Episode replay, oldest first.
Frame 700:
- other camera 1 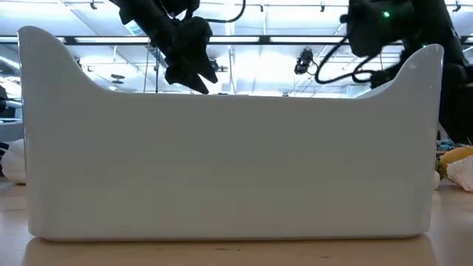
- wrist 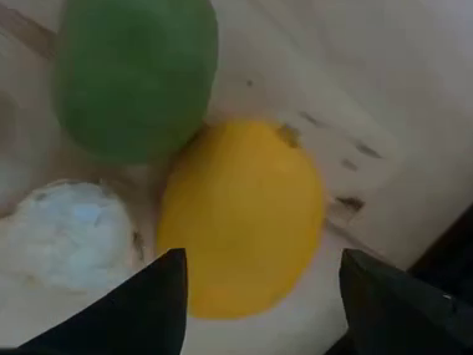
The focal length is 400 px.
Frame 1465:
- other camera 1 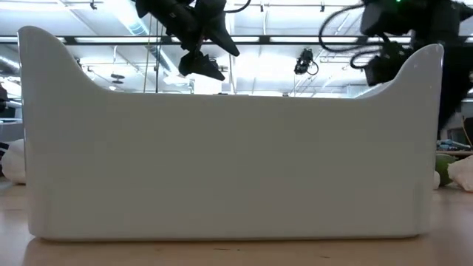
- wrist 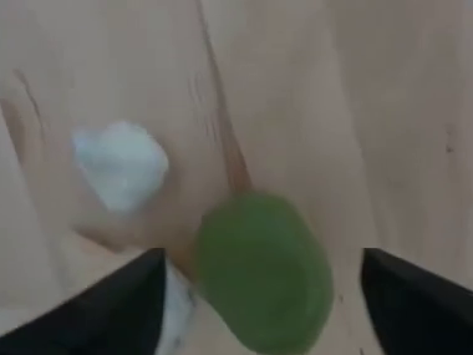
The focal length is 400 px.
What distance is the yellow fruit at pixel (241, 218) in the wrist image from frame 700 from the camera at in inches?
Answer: 4.7
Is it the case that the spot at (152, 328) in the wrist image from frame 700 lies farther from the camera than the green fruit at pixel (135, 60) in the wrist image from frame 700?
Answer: nope
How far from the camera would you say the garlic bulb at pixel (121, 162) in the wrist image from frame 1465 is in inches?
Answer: 5.7
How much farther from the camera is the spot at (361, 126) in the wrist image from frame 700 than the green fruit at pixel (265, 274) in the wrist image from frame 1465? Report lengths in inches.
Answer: 1.4
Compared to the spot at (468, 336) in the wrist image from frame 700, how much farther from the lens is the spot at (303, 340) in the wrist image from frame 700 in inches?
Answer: 6.0
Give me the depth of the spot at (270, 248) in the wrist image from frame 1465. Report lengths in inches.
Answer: 5.2
